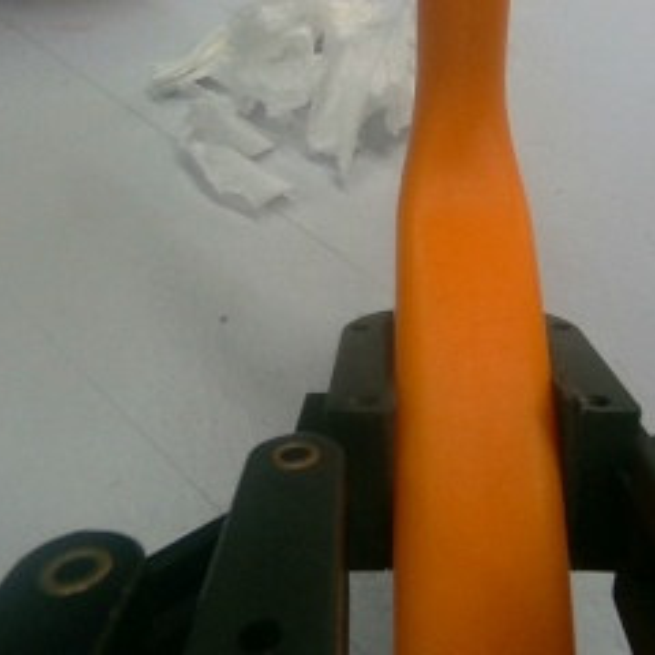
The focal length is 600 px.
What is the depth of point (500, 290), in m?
0.091
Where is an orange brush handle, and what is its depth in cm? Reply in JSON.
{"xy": [481, 552], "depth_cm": 7.2}
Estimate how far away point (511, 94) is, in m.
0.279
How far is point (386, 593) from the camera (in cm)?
16.2
